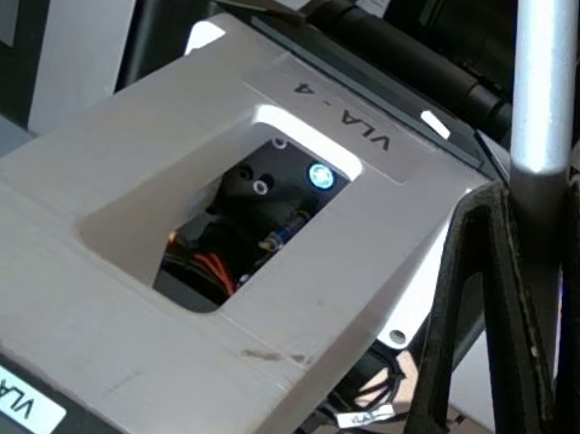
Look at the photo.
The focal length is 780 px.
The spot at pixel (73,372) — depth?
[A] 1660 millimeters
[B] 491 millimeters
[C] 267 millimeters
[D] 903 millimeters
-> [C] 267 millimeters
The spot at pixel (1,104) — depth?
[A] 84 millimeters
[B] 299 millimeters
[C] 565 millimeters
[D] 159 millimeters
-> [C] 565 millimeters
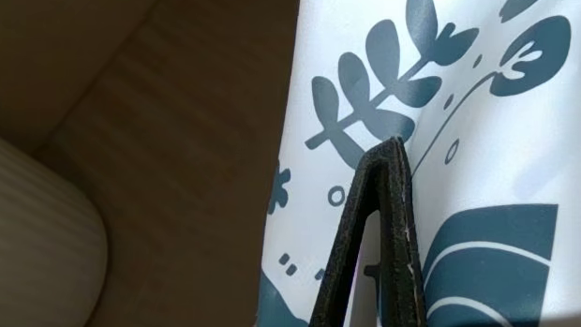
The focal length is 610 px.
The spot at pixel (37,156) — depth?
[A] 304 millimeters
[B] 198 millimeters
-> [A] 304 millimeters
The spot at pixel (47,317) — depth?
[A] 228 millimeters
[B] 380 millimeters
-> [A] 228 millimeters
